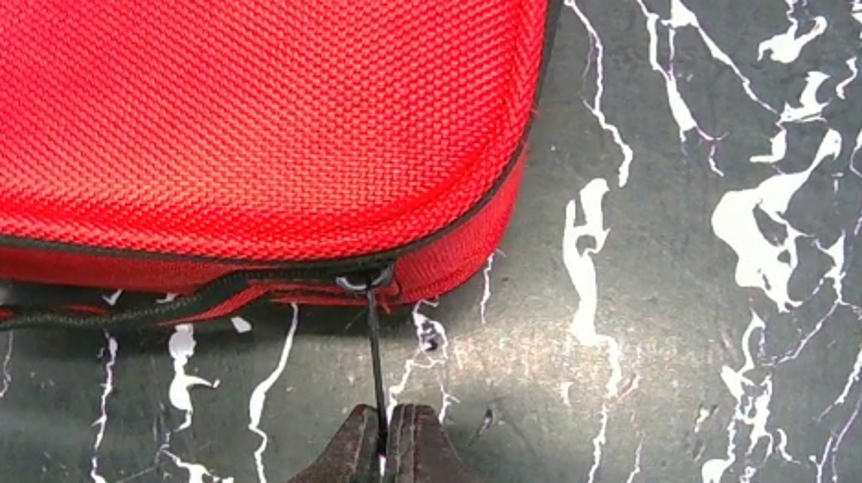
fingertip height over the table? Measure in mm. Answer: 75 millimeters
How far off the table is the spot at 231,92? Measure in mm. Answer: 101 millimeters
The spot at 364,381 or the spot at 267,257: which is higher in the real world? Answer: the spot at 267,257
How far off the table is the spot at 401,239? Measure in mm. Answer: 100 millimeters
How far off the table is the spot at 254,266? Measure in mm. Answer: 97 millimeters
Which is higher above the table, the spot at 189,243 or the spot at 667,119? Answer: the spot at 189,243
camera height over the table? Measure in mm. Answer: 224 millimeters
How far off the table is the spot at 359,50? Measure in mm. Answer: 102 millimeters
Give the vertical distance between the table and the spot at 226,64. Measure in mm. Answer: 101 millimeters
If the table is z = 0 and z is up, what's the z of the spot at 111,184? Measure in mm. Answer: 102 millimeters
